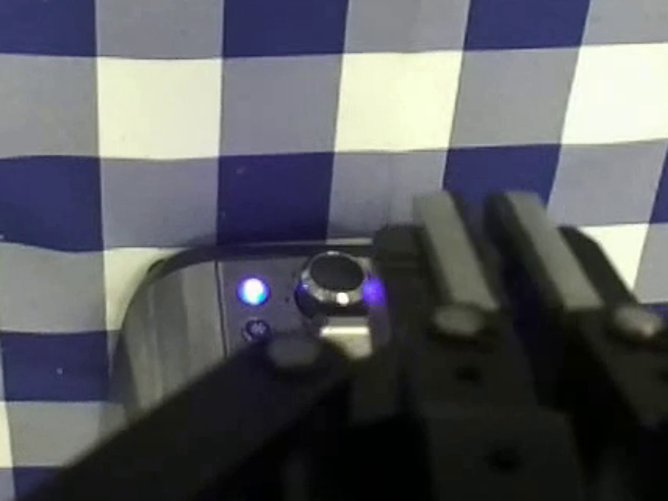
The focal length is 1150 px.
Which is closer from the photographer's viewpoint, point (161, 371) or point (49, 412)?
point (161, 371)

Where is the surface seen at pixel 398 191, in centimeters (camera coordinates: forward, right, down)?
(44.3, 2.4, -2.3)

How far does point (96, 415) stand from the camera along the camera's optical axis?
48.9cm

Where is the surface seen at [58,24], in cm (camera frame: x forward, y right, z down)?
(38.4, -9.5, -7.8)

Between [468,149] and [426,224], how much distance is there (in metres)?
0.28

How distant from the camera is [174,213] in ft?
1.43

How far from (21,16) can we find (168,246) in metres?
0.11

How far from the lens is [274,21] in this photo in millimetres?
395

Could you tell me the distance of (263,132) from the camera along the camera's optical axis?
16.55 inches

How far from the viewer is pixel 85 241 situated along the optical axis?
438 mm

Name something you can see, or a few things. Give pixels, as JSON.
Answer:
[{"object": "lever", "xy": [346, 337]}]

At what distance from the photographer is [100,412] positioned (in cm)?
48.8

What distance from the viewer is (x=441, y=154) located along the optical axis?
0.43 m

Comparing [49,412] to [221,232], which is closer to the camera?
[221,232]

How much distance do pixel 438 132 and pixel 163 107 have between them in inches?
4.05

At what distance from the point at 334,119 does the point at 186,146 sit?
0.181ft

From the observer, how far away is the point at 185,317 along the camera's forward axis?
407 millimetres

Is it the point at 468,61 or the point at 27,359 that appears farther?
the point at 27,359
